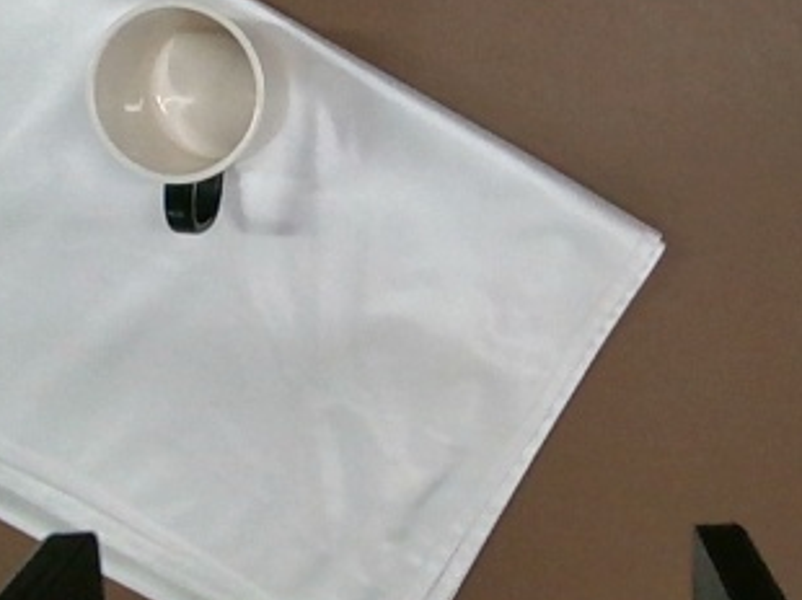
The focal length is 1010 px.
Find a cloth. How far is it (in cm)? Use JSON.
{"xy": [291, 407], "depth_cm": 61.0}
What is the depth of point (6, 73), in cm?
60.2
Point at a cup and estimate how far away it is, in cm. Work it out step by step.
Pixel: (177, 89)
Edges: (138, 173), (213, 14)
Apparent size = √((213 - 138)² + (173 - 14)²) = 176 px
True size ≈ 10.3 cm
Depth = focal length × true size / apparent size = 1010 × 10.3 / 176 = 59.1 cm
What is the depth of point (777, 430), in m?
0.601
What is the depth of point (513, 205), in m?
0.593
